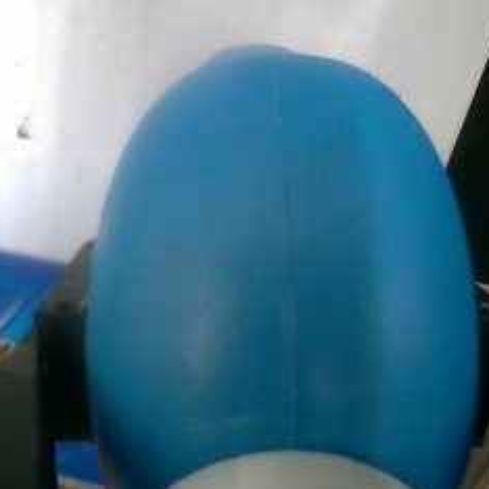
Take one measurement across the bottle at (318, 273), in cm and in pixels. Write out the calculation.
Physical span: about 5.9 cm
Edges: (92, 273), (471, 273)
Apparent span = 471 - 92 = 379 px
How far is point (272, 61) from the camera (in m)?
0.080
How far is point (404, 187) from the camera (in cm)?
6.8
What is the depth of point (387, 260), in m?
0.063
